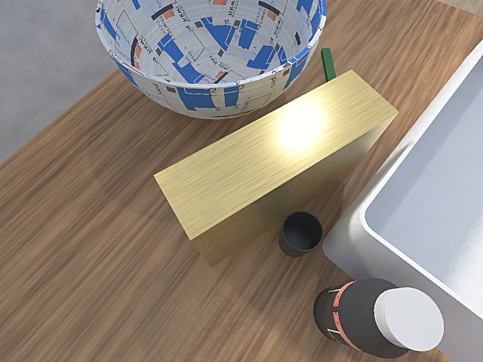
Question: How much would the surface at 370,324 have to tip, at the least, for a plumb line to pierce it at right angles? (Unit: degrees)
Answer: Roughly 67 degrees.

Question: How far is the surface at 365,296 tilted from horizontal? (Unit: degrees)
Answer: Roughly 67 degrees.

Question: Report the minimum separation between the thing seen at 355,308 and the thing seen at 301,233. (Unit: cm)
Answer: Roughly 3 cm.

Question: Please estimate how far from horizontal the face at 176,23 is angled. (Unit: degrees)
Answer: Roughly 54 degrees.

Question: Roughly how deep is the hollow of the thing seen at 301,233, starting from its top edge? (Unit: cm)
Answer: Roughly 4 cm.

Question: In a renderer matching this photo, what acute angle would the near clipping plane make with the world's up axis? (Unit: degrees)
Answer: Roughly 65 degrees.

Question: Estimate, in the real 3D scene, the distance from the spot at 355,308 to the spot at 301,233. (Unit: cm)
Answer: Roughly 11 cm.

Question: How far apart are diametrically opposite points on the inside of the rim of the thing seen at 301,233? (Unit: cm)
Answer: Roughly 3 cm.

